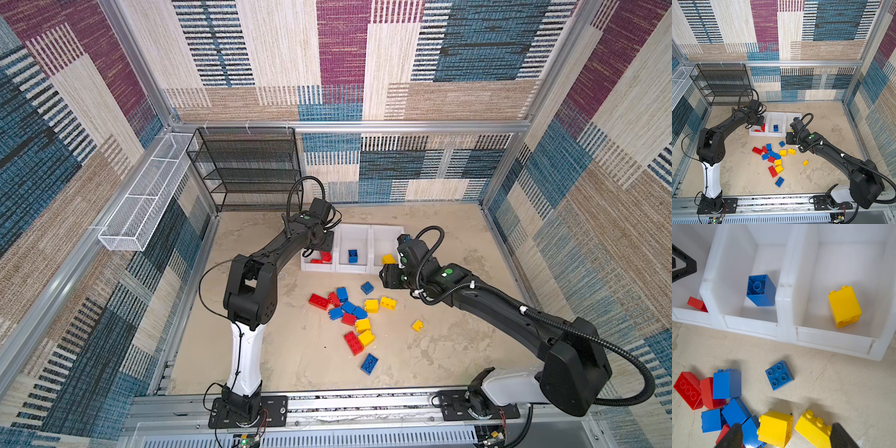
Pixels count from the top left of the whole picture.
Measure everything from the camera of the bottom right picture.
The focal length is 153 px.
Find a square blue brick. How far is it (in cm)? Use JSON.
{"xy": [779, 375], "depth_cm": 23.2}
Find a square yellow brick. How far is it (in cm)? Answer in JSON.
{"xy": [774, 428], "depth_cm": 20.9}
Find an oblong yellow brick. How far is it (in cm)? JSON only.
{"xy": [814, 431], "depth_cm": 19.3}
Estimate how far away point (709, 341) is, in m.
0.308
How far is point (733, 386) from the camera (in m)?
0.249
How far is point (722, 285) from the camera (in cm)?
23.6
